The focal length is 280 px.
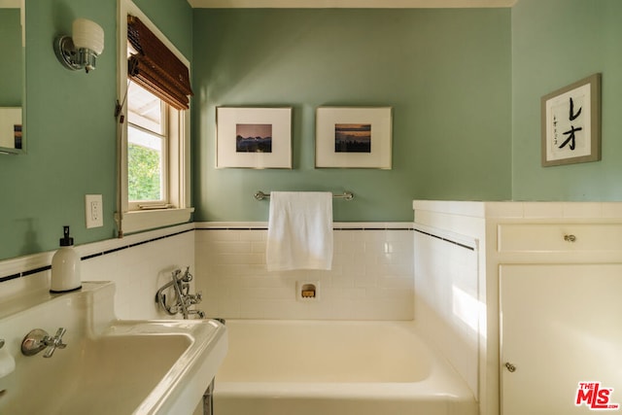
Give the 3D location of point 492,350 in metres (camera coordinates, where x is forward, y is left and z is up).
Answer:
(1.08, -0.69, -0.55)

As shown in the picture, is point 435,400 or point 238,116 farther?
point 238,116

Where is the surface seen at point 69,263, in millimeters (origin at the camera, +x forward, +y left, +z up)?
(758, 647, -151)

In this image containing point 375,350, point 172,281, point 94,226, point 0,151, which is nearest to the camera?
point 0,151

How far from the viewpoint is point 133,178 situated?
1367 mm

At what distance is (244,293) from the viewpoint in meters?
1.84

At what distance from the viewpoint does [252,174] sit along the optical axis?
6.05ft

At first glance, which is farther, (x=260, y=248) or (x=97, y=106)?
(x=260, y=248)

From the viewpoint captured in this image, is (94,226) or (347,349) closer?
(94,226)

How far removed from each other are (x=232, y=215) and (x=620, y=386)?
1.94 meters

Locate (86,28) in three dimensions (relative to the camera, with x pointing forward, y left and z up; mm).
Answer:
(839, 668, 531)

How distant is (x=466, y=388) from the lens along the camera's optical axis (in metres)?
1.17

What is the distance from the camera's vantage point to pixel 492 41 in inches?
72.3

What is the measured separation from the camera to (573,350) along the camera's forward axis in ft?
3.46

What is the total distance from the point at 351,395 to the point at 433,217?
37.5 inches

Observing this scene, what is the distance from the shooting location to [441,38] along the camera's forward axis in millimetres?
1836

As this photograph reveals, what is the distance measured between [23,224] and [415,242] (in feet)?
5.92

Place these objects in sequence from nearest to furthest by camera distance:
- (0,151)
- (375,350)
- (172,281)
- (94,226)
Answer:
(0,151), (94,226), (172,281), (375,350)

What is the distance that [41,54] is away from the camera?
2.66 feet

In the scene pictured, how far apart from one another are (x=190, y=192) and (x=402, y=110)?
1.47 m

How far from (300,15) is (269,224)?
135 cm

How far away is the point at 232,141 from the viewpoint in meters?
1.82

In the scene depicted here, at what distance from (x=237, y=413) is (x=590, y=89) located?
6.88 feet
